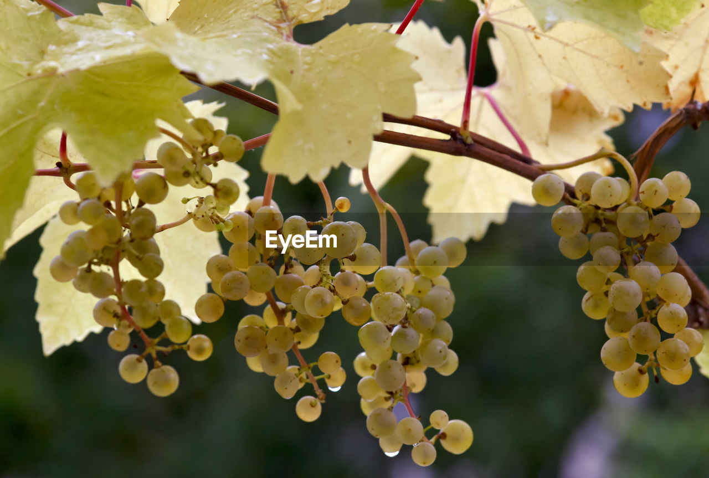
How do the grape stem at [471, 73] and the bunch of green grapes at [141, 250] compare in size? Which is bigger? Return JSON.
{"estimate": "bunch of green grapes"}
What is the longest measurement of the hanging grape bunch at [630, 270], in cm? Round it. Return JSON.
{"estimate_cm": 10}
Is the width of the hanging grape bunch at [630, 270] above 10 cm? Return JSON.
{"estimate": false}
The bunch of green grapes at [141, 250] width, in cm? Round it. Return JSON.
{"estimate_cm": 7}
Where along the depth axis is the hanging grape bunch at [630, 270], counting from the camera, in cm? Round it. Return JSON.
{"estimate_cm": 35}
